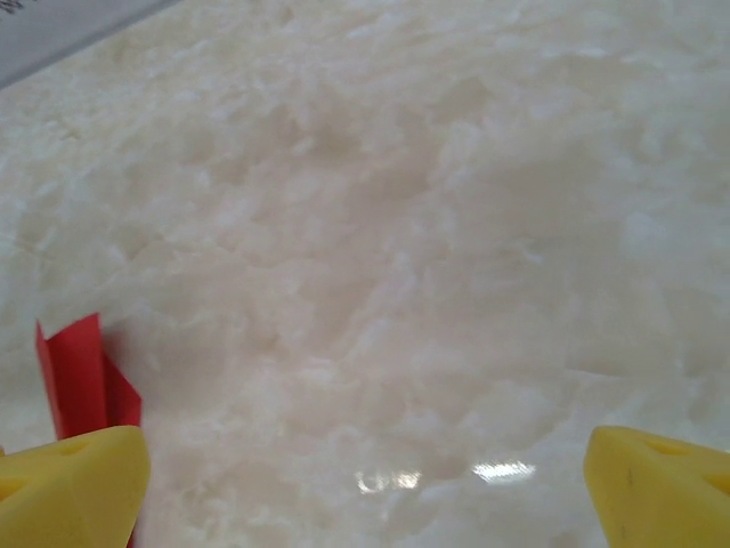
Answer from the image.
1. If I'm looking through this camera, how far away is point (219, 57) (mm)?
353 mm from the camera.
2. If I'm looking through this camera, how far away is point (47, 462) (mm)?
73 mm from the camera.
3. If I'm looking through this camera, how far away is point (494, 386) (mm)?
203 mm from the camera.
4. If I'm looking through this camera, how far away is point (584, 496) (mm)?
178 mm from the camera.
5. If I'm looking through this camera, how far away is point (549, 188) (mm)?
225 mm from the camera.
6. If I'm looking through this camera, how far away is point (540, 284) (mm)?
211 mm from the camera.
